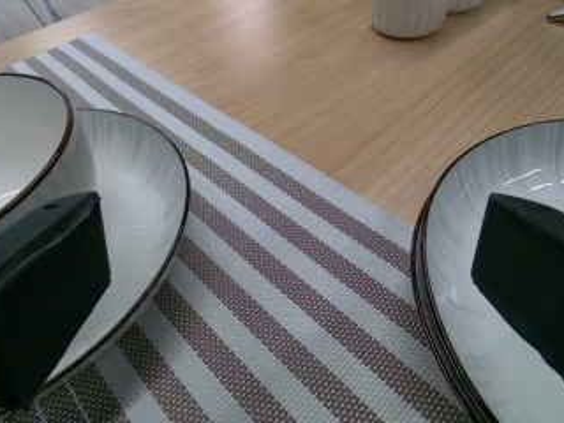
> What's the camera's distance to the large plate at (547, 177)? Round it.
It's roughly 0.19 m from the lens.
> Where along the depth axis is the spot at pixel (295, 386), counting from the camera? Round it.
Roughly 0.15 m from the viewpoint.
> For this image, determine the depth of the striped placemat at (281, 265). Round it.
Maybe 0.18 m.
> Let me know the depth of the spot at pixel (519, 168). Round it.
It's about 0.18 m away.
> Compare the depth of the spot at pixel (358, 251) and the spot at pixel (284, 85). Which is farther?
My answer is the spot at pixel (284, 85).
